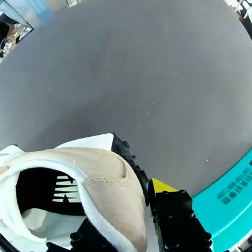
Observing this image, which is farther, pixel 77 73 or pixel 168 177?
pixel 168 177

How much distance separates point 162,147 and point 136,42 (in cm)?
23.6

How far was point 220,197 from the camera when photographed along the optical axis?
0.689ft

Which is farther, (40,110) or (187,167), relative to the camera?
(187,167)

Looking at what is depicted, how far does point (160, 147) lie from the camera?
0.835 ft

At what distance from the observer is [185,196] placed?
74mm

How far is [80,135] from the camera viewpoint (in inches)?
9.71

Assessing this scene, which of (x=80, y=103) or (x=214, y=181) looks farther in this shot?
(x=214, y=181)

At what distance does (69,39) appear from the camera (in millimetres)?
225

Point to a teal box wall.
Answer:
(243, 187)

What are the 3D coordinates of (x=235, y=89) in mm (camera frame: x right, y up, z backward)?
(307, 109, -248)

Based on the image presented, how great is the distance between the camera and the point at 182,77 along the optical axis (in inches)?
9.53

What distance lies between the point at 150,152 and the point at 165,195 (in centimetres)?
17.7

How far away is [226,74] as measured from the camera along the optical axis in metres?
0.243

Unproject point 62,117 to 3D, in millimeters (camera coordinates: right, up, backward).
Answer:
(-134, 18, -242)

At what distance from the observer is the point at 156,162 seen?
0.844 ft

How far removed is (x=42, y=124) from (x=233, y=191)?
1.593 ft

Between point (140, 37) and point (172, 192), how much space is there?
11.45 inches
